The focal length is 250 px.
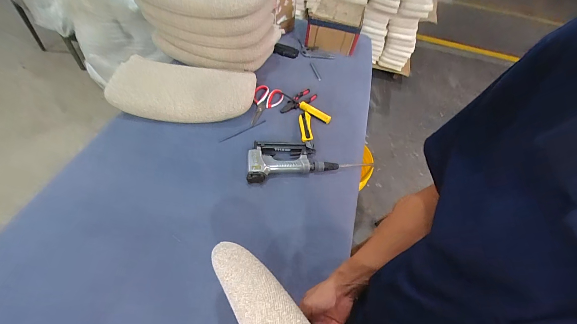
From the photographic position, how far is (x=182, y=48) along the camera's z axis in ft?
3.08

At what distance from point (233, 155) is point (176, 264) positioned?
315 millimetres

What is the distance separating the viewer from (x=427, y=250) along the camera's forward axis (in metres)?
0.29

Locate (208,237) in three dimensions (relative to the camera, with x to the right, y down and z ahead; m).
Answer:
(-0.188, 0.176, 0.597)

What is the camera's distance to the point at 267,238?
2.007 ft

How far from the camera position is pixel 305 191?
0.70m

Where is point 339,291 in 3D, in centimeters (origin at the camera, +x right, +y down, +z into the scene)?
(9.0, 22.6, 44.6)

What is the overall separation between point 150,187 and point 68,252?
0.20 m

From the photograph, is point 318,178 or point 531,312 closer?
point 531,312

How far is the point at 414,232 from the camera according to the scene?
390mm

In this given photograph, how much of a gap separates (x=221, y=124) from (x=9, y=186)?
1481 millimetres

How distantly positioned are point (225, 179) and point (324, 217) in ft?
0.92

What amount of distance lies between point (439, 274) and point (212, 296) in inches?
17.23

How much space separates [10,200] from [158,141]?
4.328 feet

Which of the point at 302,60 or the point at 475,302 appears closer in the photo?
the point at 475,302

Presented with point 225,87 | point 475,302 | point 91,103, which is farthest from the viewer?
point 91,103

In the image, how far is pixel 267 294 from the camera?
28.5 cm

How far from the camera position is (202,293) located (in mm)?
526

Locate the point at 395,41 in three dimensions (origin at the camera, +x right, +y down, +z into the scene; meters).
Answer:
(0.801, -0.905, 1.905)

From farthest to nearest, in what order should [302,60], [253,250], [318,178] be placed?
[302,60], [318,178], [253,250]

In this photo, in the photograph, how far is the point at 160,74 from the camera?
2.714 ft

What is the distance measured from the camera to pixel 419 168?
1737mm

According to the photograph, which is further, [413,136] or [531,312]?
[413,136]
